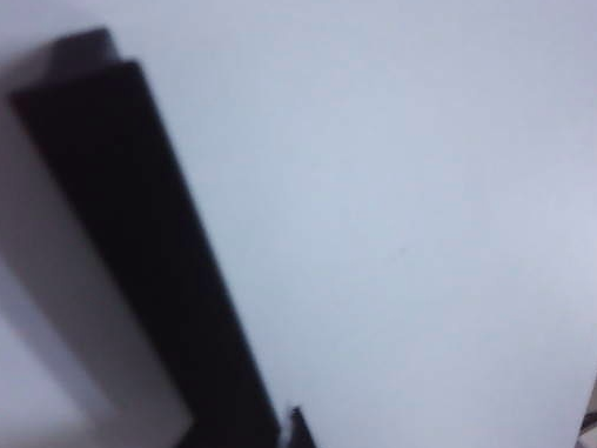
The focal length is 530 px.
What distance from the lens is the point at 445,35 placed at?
0.089 metres

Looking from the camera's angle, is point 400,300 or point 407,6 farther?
point 400,300

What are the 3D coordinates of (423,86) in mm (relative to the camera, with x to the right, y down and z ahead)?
(22, -24, 92)

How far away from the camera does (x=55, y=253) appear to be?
0.271 feet

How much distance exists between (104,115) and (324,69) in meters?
0.035

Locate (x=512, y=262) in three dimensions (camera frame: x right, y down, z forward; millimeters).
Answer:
(49, 9, 122)

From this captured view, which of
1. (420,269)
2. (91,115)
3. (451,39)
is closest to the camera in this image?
(91,115)

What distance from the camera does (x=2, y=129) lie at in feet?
0.233

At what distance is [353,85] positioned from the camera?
87mm

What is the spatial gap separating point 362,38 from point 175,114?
0.032m

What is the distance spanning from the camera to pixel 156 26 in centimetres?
7.2

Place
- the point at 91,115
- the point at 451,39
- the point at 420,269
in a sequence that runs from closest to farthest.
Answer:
the point at 91,115
the point at 451,39
the point at 420,269

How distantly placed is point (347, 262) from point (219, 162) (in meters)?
0.034

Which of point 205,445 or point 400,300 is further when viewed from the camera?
point 400,300

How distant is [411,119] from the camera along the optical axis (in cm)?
9.4

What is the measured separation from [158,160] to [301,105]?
2.6 cm

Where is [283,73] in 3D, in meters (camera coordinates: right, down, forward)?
(-0.002, -0.023, 0.082)

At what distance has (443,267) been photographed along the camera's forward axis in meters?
0.114

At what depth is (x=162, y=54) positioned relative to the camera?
7.4 cm

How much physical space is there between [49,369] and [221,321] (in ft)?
0.108

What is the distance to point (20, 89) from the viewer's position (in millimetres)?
67

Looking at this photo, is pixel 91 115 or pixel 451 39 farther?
pixel 451 39
